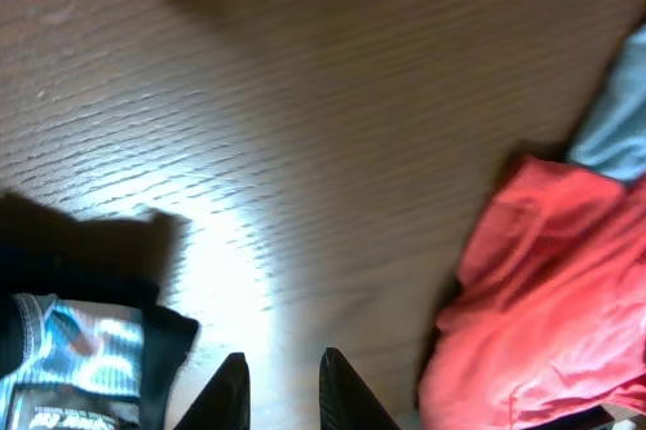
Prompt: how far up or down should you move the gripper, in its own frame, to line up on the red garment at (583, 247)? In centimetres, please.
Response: The TCP, moving up or down in the end effector's frame to center on the red garment at (583, 247), needs to go 2.2 cm down.

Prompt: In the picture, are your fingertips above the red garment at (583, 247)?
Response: No.

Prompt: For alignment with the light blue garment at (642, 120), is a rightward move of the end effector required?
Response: Yes

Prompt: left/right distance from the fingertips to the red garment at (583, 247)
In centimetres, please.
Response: Something like 14.9 cm to the right.

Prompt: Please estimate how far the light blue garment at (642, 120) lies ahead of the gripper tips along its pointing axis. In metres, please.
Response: That'd be 0.121 m.

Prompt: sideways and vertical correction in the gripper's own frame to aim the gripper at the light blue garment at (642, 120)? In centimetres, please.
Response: The gripper should go 16.3 cm to the right and 3.8 cm up.

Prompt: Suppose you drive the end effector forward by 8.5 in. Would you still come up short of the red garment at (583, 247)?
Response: No

